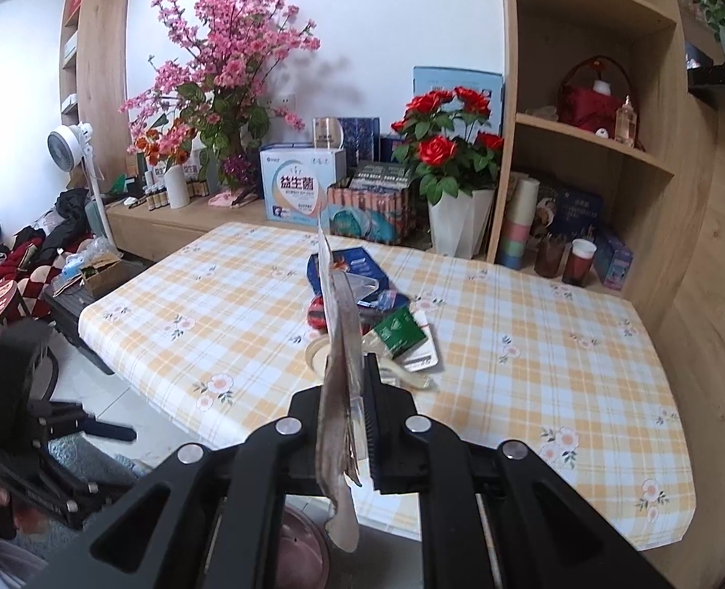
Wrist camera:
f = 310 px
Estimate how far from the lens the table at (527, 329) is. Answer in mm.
509 mm
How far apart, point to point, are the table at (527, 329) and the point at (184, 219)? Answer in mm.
1233 mm
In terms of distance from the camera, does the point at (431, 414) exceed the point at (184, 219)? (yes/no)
no
